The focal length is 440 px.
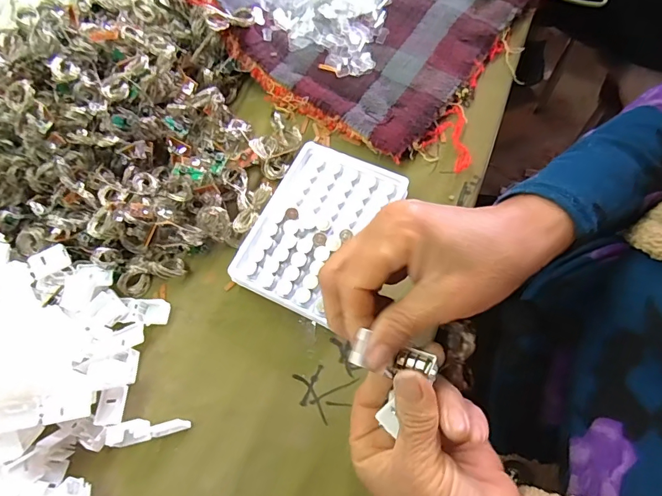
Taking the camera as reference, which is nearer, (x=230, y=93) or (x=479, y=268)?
(x=479, y=268)

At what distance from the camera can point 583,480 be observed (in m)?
0.254

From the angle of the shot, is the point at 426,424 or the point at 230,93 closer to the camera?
the point at 426,424

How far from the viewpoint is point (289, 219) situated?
340 mm

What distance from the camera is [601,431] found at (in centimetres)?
25.9

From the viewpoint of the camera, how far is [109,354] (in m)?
0.332

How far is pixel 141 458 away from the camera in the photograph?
31.1cm

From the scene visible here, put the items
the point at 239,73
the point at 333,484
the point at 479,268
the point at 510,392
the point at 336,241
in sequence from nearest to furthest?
the point at 479,268, the point at 333,484, the point at 336,241, the point at 510,392, the point at 239,73

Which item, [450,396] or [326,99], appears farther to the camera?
[326,99]

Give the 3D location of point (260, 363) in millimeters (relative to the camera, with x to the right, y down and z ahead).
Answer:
(-53, 86, 327)

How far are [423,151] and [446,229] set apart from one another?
17.1 cm

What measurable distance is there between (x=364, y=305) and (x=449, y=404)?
6.9cm

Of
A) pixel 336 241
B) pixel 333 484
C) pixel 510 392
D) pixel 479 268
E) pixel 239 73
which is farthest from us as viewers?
pixel 239 73

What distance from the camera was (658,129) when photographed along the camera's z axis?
270 millimetres

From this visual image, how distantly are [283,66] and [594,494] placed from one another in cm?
39.6

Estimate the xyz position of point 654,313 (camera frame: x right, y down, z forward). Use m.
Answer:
(0.176, 0.035, 0.238)

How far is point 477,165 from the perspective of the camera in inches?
14.23

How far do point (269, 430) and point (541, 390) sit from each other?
22.1cm

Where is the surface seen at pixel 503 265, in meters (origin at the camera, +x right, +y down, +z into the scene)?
(0.087, 0.009, 0.221)

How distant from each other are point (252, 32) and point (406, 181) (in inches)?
8.27

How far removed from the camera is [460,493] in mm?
217

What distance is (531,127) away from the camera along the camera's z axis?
1.203 metres

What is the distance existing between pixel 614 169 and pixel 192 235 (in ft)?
0.970
